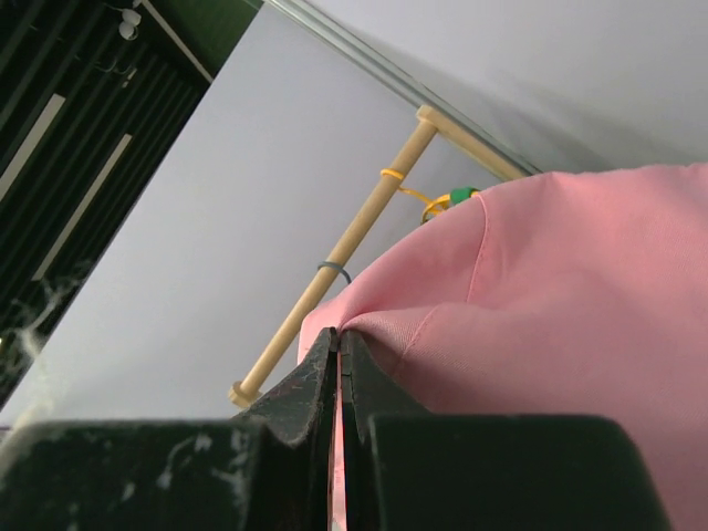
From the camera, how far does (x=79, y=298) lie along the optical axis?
31.89 inches

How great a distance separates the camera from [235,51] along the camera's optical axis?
78.5cm

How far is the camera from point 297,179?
0.806m

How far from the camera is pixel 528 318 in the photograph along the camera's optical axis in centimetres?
16.3

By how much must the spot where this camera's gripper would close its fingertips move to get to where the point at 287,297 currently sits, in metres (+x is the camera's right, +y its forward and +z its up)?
(-0.123, 0.672, -0.032)

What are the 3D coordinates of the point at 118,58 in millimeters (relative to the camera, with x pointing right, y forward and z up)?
(-1111, 2025, 999)

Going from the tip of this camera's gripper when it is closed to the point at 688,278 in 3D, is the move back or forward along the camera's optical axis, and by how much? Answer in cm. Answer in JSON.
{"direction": "forward", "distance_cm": 2.7}

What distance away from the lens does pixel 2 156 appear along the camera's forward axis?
5.953ft

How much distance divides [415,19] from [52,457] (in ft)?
2.233

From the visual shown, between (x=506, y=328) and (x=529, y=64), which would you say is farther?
(x=529, y=64)

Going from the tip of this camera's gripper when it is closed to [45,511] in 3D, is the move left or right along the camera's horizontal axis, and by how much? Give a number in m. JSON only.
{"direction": "left", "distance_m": 0.017}

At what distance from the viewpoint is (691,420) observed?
157mm

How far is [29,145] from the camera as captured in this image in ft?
6.192

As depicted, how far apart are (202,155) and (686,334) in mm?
786

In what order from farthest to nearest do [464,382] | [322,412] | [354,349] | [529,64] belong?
[529,64] → [464,382] → [354,349] → [322,412]

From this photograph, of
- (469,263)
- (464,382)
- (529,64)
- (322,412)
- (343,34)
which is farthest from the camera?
(343,34)

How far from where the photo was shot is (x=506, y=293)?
0.173 meters

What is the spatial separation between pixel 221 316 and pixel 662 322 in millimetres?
753

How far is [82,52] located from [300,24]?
1632 millimetres

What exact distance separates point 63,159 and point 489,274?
249.4 centimetres

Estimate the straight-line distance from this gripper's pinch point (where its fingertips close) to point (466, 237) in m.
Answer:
0.063

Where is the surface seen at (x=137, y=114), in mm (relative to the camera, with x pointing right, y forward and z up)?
(-1170, 2325, 838)

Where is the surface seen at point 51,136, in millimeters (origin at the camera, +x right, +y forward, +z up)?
(-1413, 2000, 620)

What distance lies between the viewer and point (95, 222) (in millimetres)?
2539

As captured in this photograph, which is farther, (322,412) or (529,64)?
(529,64)

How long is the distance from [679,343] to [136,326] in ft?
2.788

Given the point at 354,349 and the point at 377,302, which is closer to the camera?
the point at 354,349
